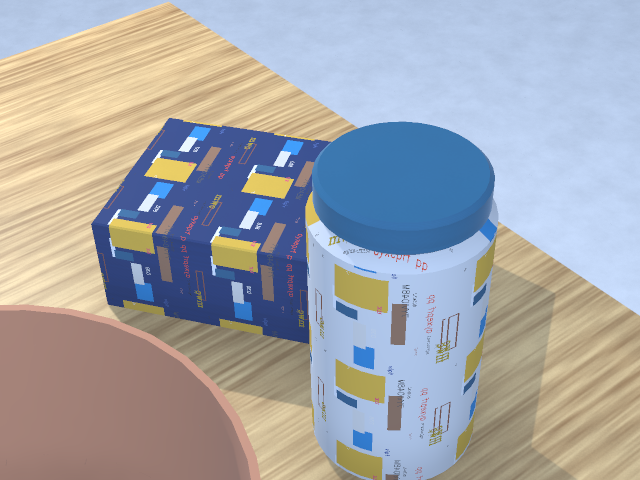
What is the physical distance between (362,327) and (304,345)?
135 mm

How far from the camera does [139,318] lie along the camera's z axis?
1.753 ft

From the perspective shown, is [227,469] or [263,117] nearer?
[227,469]

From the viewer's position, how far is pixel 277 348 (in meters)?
0.515

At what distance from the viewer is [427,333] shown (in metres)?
0.384

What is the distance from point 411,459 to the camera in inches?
17.01

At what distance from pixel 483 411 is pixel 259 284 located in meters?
0.125

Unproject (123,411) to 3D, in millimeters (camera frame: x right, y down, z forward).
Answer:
(-77, 67, 396)

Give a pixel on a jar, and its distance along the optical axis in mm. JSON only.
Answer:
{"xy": [398, 296], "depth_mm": 371}

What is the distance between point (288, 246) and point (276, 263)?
0.033 feet

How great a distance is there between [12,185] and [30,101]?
0.099 meters

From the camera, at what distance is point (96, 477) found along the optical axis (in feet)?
1.411

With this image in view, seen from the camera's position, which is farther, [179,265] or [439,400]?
[179,265]

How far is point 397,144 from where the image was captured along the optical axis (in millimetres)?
392

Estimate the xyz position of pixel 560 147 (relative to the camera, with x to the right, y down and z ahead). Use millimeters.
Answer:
(457, -176, 1917)

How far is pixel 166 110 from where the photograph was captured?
0.692m

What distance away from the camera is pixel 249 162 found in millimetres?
544

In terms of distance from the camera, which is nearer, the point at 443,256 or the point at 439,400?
the point at 443,256
